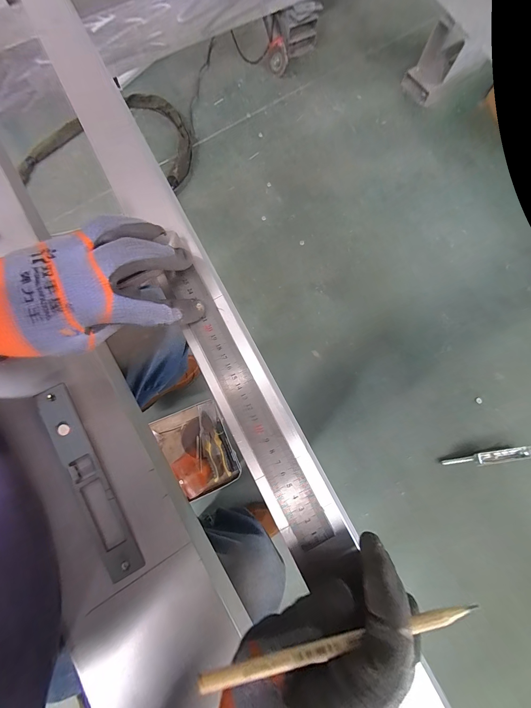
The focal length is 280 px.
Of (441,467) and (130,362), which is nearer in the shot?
(130,362)

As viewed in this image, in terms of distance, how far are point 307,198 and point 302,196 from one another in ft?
0.078

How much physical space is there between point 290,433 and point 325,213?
41.08 inches

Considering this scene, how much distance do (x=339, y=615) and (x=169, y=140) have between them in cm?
138.6

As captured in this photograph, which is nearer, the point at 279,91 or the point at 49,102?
the point at 49,102

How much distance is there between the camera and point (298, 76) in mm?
1185

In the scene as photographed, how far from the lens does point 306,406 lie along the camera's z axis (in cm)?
89.3

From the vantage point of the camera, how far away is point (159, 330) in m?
0.420

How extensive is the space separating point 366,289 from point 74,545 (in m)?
1.021

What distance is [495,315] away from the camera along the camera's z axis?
1.005 meters

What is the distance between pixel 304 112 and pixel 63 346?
142.5cm

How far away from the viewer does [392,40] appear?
4.252 ft

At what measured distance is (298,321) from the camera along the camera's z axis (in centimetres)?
100.3

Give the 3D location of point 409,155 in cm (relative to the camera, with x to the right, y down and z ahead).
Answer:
(58.8, -80.8, 113.7)

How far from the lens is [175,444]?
2.641 feet

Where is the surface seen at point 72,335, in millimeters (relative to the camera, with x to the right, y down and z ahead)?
(-147, -14, 212)

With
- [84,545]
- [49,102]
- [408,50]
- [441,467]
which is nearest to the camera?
[84,545]

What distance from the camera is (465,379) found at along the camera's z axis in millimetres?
952

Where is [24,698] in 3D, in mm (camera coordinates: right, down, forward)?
(-168, 240, 194)

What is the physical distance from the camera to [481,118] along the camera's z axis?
1205 mm

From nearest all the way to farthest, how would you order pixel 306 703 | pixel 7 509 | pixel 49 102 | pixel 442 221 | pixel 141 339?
pixel 306 703, pixel 7 509, pixel 141 339, pixel 49 102, pixel 442 221

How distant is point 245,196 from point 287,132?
35.3 centimetres
